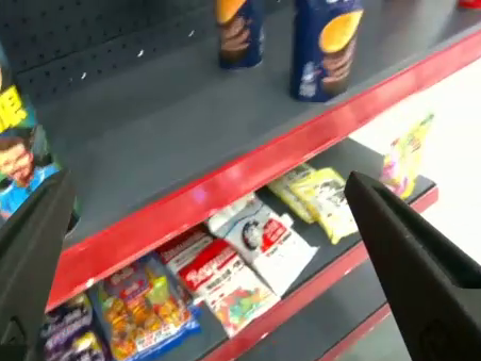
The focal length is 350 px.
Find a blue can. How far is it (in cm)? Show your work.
Location: (235, 58)
Opposite edges: (219, 34), (263, 34)
Span in pixels = 263 − 219 = 44 px
Physical span ≈ 6.0 cm
Depth = focal length × physical span ÷ span in pixels = 350 × 6.0 ÷ 44 = 47.7 cm
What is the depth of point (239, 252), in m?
0.725
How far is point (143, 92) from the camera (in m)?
0.490
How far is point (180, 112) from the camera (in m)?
0.434
